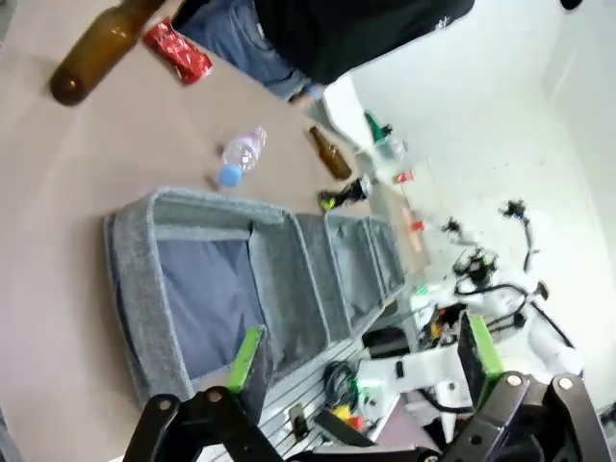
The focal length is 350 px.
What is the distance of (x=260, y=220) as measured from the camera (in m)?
0.505

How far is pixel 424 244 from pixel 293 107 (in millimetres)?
2300

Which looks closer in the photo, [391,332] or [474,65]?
[391,332]

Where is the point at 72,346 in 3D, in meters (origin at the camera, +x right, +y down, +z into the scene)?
(-0.211, 0.099, 0.252)

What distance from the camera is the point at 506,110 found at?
3.137 m

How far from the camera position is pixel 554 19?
6.412 feet

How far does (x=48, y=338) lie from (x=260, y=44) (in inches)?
27.77

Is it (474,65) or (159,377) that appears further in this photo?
(474,65)

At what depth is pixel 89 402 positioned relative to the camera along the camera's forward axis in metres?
0.246

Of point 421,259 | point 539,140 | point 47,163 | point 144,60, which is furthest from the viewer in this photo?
point 539,140

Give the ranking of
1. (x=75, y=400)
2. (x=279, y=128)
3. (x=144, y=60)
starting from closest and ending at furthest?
(x=75, y=400), (x=144, y=60), (x=279, y=128)

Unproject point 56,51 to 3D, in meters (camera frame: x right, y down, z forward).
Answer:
(-0.300, -0.221, 0.295)

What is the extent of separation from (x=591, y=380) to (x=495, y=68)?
342.1 cm

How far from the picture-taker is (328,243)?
1.808 ft

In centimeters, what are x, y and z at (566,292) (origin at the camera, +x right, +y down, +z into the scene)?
(266.3, 57.6, 287.0)

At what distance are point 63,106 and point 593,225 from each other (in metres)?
3.954

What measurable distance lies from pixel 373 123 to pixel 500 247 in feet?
6.824

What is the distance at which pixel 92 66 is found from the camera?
277 millimetres

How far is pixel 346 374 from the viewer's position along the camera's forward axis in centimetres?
96.1

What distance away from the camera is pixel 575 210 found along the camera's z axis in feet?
9.176

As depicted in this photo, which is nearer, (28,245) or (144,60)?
(28,245)

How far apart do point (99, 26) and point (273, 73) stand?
57.3cm

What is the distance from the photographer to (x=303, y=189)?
2.648 ft
